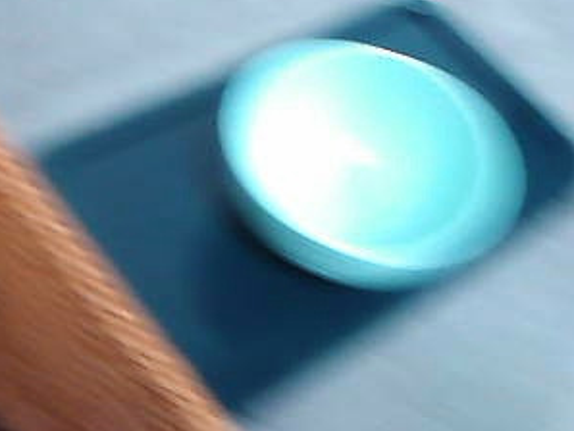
The actual distance between the spot at pixel <386, 364> and the spot at pixel <166, 424> is close to 5.0 inches.
The spot at pixel <166, 424> is at a depth of 11.4 inches.
Looking through the camera, the spot at pixel <187, 254> is about 15.5 inches away.
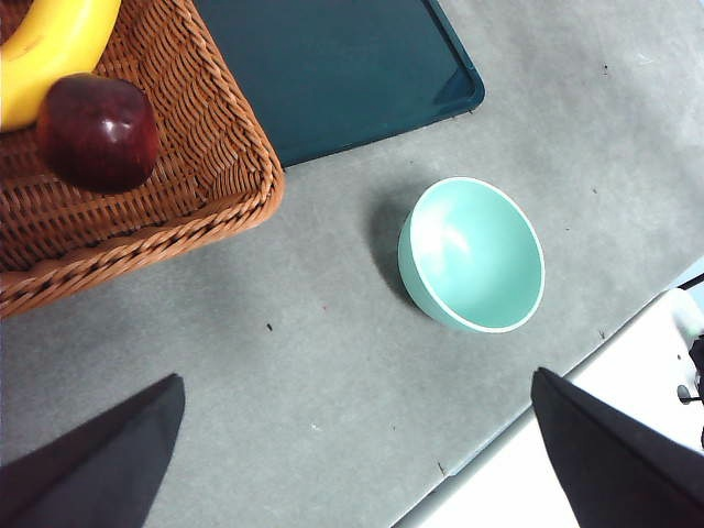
The actual distance between the spot at pixel <388, 39> and the plum near <99, 133> is close to 11.8 inches.
The spot at pixel <288, 323> is at a depth of 13.5 inches.
Looking through the camera, the plum near <99, 133> is about 10.3 inches away.
